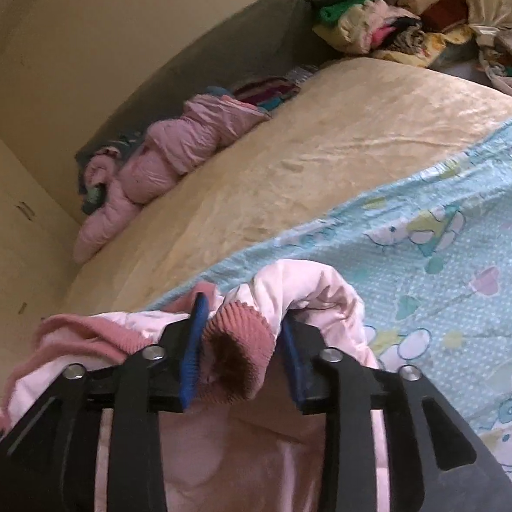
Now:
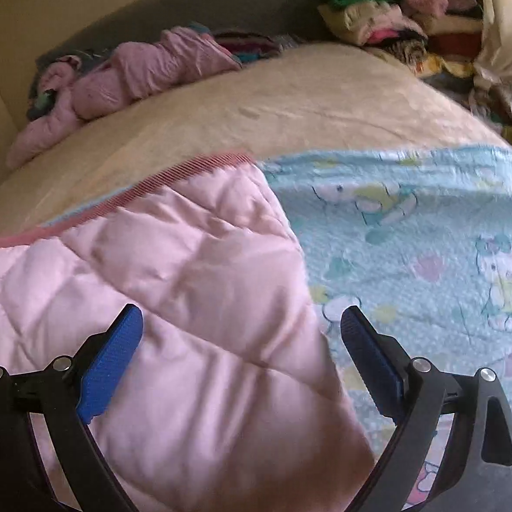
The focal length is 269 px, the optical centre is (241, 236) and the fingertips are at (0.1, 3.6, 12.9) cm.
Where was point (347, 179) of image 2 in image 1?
[397, 214]
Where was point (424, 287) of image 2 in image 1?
[485, 302]
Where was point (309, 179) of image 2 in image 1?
[364, 224]
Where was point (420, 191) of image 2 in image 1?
[464, 206]
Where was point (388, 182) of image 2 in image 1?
[434, 207]
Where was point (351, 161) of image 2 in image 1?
[397, 192]
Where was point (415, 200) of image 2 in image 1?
[462, 216]
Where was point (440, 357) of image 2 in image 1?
[508, 367]
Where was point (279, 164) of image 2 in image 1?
[334, 217]
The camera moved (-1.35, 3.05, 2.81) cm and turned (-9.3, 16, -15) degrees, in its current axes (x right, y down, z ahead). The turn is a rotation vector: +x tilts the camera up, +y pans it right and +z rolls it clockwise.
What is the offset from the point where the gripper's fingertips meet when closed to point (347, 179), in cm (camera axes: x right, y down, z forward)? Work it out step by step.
In image 1: (397, 214)
Lens distortion: too large to triangulate
Depth ~ 28.1 cm
Right of the camera ~ 11.8 cm
Down from the camera ~ -6.4 cm
Offset = (right, down, depth) - fingertips = (11.8, -6.4, 28.1) - (0.1, 3.6, 12.9) = (11.7, -10.0, 15.2) cm
If I closed now, would that point be between the fingertips? no
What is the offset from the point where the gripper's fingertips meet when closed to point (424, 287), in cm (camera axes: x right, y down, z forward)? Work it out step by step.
In image 1: (485, 302)
Lens distortion: too large to triangulate
Depth ~ 18.6 cm
Right of the camera ~ 15.5 cm
Down from the camera ~ 4.4 cm
Offset = (right, down, depth) - fingertips = (15.5, 4.4, 18.6) - (0.1, 3.6, 12.9) = (15.4, 0.8, 5.7) cm
If I closed now, would that point be between the fingertips? no
